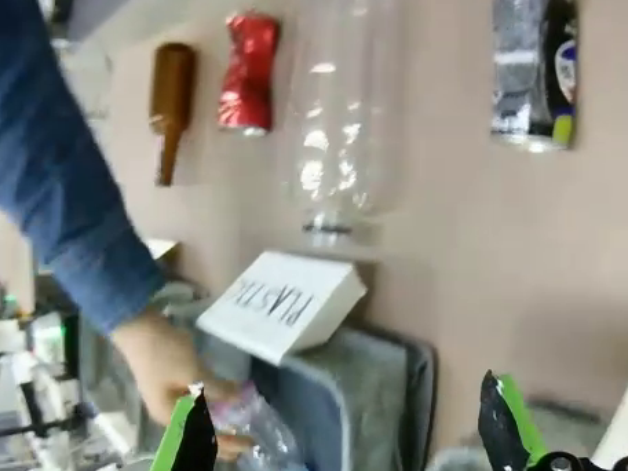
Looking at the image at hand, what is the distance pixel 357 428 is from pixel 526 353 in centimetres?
13.0

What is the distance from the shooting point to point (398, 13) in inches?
15.80

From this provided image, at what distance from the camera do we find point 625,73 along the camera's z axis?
266 mm

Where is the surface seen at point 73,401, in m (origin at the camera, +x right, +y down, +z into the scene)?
(-0.891, 0.594, 1.636)

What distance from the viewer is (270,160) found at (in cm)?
53.0

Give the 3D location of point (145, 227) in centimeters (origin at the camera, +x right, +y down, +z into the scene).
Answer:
(-26.9, -1.5, 77.4)

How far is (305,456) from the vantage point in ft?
1.617

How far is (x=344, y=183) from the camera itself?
0.451 metres

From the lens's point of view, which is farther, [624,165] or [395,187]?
[395,187]

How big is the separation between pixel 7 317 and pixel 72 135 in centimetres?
171.6

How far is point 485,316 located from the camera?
348 mm

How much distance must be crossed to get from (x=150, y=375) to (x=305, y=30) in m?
0.361

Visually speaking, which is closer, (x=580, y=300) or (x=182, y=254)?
(x=580, y=300)

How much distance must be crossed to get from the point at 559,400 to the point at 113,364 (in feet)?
2.380

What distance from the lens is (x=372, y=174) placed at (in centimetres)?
42.8

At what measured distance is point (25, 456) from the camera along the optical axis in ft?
12.058

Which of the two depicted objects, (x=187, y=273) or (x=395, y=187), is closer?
(x=395, y=187)

